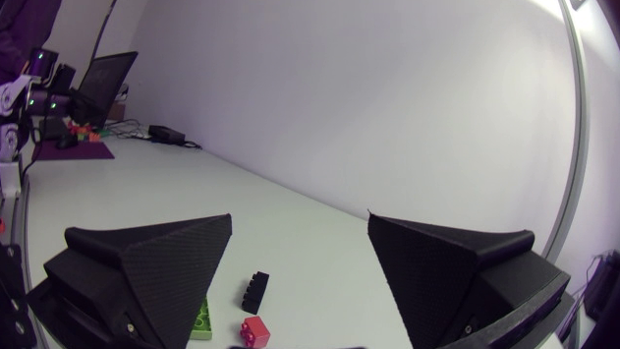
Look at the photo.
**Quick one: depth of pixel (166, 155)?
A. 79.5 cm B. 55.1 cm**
A

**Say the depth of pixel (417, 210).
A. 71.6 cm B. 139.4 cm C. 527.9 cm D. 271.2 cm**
A

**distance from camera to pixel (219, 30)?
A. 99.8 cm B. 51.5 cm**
A

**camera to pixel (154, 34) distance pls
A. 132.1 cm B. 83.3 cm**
A

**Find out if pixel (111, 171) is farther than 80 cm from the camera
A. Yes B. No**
B

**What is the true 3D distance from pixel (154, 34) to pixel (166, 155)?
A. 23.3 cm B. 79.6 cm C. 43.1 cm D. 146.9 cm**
D

